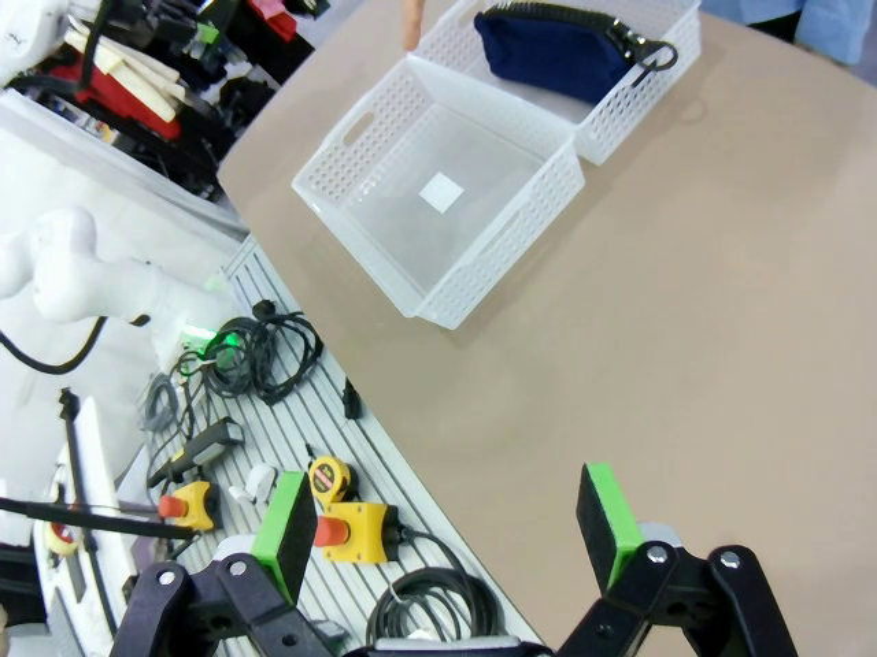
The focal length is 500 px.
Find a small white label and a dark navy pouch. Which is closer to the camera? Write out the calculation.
Small white label: at (440, 192), depth ≈ 54.1 cm
Dark navy pouch: at (567, 51), depth ≈ 43.1 cm
Compare the depths: 43.1 < 54.1
Answer: dark navy pouch
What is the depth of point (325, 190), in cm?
59.6
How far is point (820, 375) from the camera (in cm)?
29.4
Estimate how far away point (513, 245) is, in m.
0.439
